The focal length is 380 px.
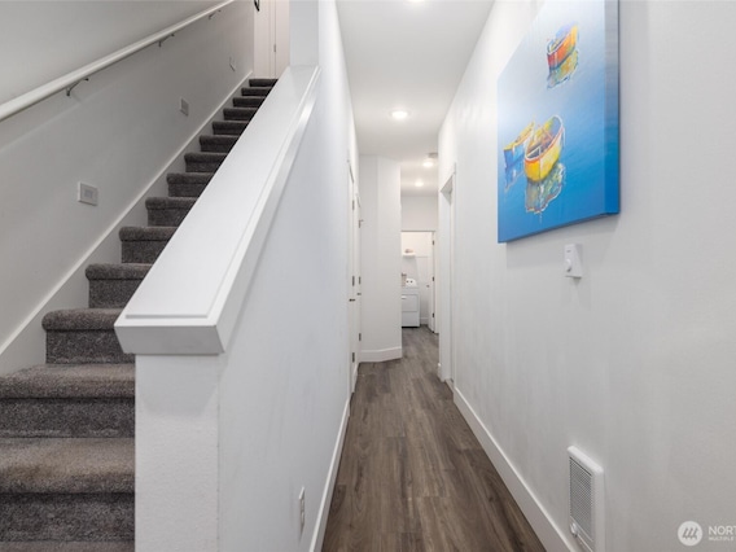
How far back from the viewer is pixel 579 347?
1.31m

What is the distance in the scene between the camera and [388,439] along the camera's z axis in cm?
267

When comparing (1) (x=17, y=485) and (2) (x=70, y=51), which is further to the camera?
(2) (x=70, y=51)

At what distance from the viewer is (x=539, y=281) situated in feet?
5.36

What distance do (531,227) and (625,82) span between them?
0.67 m

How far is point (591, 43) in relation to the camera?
116cm

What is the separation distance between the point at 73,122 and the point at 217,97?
1838 millimetres

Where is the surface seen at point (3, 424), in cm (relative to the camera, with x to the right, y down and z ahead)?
(-119, 49, 129)

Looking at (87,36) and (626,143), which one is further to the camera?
(87,36)

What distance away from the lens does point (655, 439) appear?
938mm

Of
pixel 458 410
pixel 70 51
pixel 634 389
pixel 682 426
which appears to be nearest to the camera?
pixel 682 426

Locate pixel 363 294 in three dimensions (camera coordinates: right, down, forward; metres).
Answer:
(-0.05, 0.25, 5.09)

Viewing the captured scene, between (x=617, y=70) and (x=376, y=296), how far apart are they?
13.6 feet

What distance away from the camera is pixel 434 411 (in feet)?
10.7

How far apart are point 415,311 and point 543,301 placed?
7314mm

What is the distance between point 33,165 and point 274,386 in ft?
4.58

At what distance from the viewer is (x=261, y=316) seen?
0.82 meters

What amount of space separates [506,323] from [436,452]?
103 centimetres

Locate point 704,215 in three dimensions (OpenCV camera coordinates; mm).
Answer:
(723, -129, 792)

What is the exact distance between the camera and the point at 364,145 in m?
4.86

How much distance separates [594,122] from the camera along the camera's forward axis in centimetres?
115

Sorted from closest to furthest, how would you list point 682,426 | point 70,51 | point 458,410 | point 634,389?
point 682,426, point 634,389, point 70,51, point 458,410

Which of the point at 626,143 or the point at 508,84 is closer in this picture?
the point at 626,143
